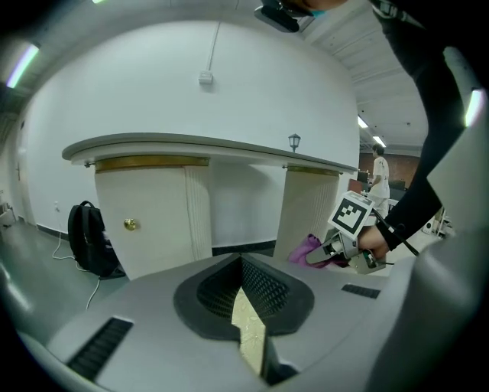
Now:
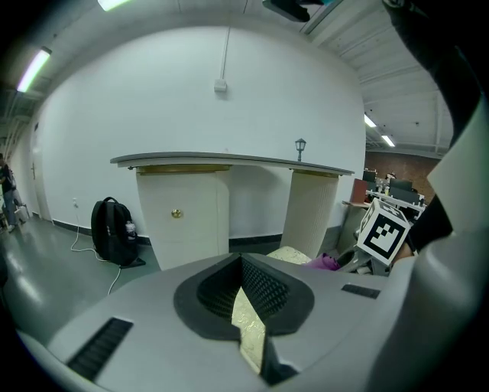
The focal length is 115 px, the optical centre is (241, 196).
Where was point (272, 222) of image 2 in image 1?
[264, 227]
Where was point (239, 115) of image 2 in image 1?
[225, 109]
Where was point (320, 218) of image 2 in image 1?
[319, 221]
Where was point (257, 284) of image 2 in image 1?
on the gripper
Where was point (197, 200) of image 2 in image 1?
[159, 204]
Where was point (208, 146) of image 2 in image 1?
hidden
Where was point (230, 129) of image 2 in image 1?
[215, 123]
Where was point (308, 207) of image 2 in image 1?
[305, 211]
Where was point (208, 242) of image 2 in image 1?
[180, 259]
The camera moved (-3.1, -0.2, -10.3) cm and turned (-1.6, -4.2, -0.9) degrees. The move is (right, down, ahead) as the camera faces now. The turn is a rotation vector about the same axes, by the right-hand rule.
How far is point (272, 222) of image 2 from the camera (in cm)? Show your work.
Same point in image 1: (264, 227)
Lens distortion: small
Corrected for the turn = (264, 227) rotated by (1.6, 4.2, 0.9) degrees = (272, 225)
Parallax in y = 225 - 222 = 3 px, too small to triangulate
Depth by eye ≈ 104.2 cm
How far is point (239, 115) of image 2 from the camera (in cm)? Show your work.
Same point in image 1: (225, 109)
Lens distortion: too large to triangulate
Depth by eye ≈ 75.1 cm
